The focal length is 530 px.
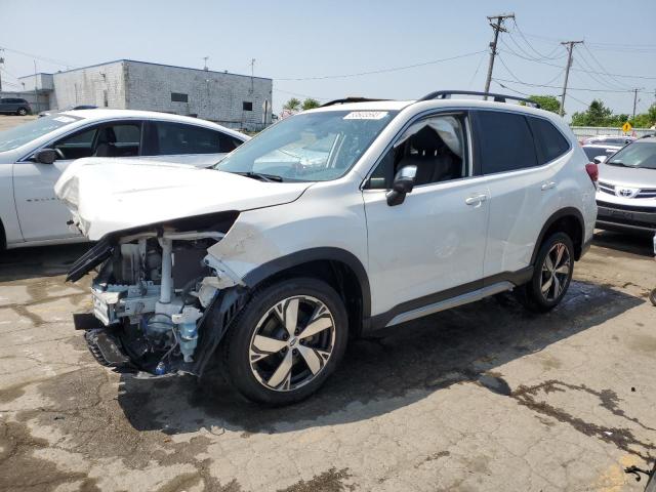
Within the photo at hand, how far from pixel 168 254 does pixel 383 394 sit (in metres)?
1.65

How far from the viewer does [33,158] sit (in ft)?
18.6

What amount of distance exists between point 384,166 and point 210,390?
1.85 metres

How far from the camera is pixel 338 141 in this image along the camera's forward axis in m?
3.76

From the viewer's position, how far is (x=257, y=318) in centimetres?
297

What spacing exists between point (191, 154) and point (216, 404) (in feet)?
13.5

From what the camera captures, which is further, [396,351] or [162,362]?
[396,351]

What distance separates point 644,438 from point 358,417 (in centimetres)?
166

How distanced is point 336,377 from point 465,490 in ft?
4.20

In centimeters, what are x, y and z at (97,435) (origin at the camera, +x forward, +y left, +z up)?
(296, 127, -105)

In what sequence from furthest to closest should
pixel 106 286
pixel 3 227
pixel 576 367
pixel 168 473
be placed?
1. pixel 3 227
2. pixel 576 367
3. pixel 106 286
4. pixel 168 473

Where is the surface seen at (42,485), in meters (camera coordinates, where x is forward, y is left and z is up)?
(2.54, 1.36, -1.14)

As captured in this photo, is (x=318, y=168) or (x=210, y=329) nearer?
(x=210, y=329)

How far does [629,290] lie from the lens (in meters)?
6.11

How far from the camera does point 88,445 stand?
286 centimetres

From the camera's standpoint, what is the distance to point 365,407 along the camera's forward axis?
334 centimetres

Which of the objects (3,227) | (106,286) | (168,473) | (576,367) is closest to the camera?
(168,473)

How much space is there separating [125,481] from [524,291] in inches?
147

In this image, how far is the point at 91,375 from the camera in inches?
143

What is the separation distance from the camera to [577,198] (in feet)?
16.4

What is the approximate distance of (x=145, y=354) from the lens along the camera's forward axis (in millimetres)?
3076

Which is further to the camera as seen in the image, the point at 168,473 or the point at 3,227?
the point at 3,227

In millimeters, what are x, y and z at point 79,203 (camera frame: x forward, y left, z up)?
(3225, 1499, 256)
